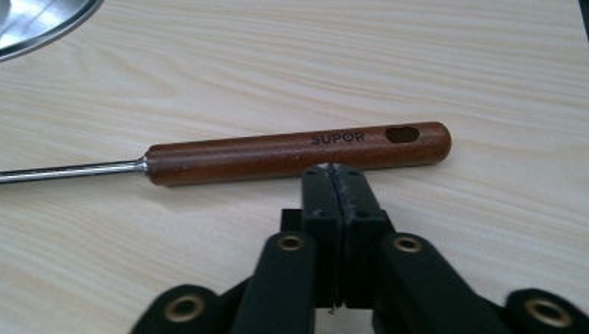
> Work out how far the point at x=437, y=18 is from the point at x=116, y=68. I need it in metres.
0.199 m
> The point at x=532, y=17: how much farther than the point at x=69, y=172, in metres?
0.061 m
> Could you check if the point at x=298, y=75 is closer to the camera than 0.1 m? Yes or no?
no
